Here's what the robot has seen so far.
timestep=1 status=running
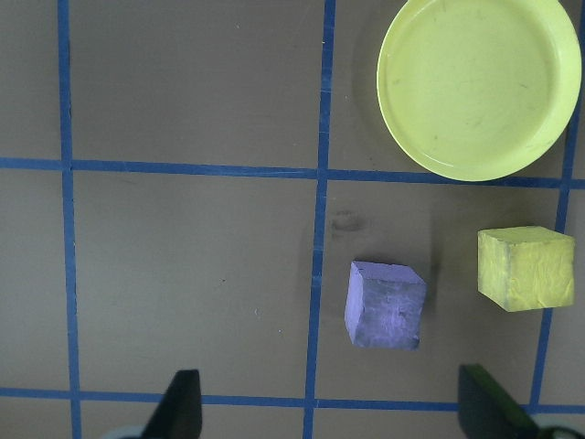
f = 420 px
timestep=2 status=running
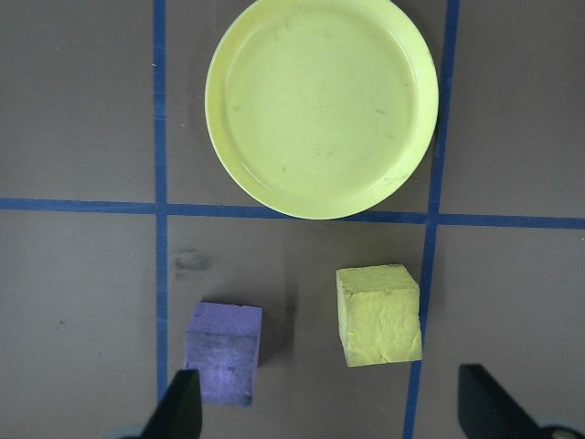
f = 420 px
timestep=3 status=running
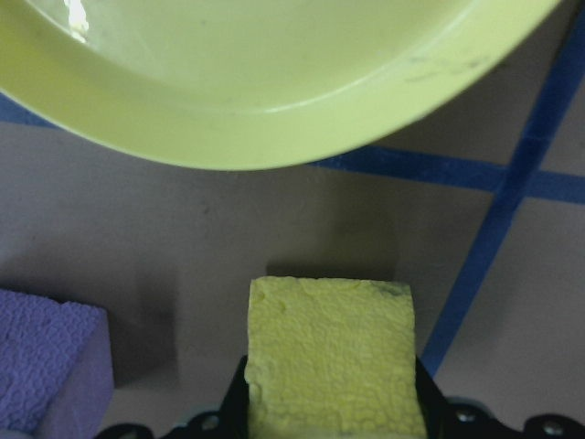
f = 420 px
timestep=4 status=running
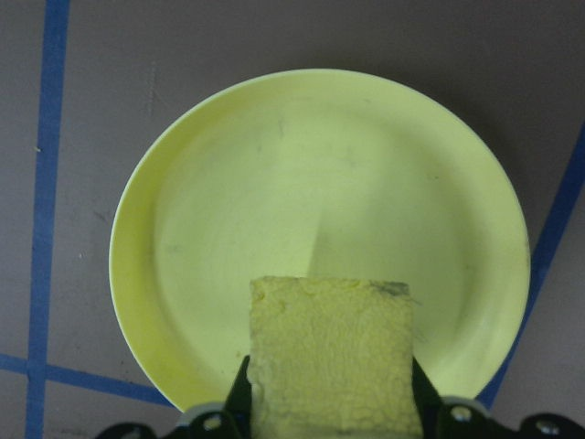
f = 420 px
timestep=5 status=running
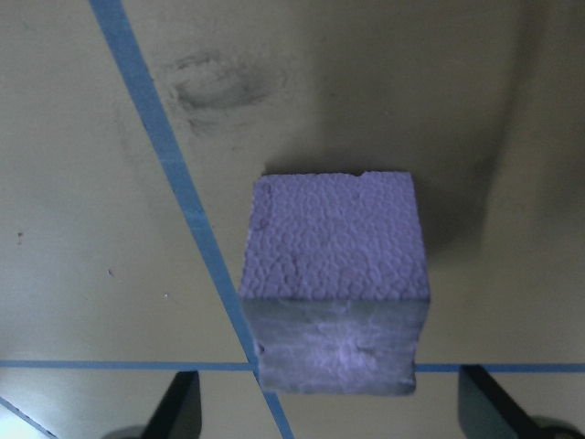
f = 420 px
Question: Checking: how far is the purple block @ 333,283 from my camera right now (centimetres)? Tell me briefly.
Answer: It's roughly 12.6 cm from the lens.

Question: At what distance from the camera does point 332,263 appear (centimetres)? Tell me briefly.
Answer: About 13.1 cm from the camera.

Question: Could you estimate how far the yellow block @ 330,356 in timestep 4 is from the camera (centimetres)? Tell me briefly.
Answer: Roughly 13.0 cm from the viewpoint.

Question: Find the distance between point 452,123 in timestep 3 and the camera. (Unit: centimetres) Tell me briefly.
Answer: About 13.2 cm from the camera.

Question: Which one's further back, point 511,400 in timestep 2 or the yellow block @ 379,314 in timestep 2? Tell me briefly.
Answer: The yellow block @ 379,314 in timestep 2 is further.

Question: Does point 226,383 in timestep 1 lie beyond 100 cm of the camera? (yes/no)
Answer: no

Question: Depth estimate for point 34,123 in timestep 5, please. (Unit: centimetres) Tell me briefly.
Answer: Roughly 16.1 cm.

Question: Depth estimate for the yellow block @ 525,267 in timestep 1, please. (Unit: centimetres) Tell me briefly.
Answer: Its depth is about 36.6 cm.

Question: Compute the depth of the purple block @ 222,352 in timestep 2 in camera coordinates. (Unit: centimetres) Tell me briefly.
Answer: 33.4 cm from the camera.

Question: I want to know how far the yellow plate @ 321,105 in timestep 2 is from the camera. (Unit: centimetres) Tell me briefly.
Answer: Roughly 35.5 cm.

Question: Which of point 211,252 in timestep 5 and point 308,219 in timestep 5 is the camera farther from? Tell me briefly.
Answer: Point 211,252 in timestep 5, it's more distant.

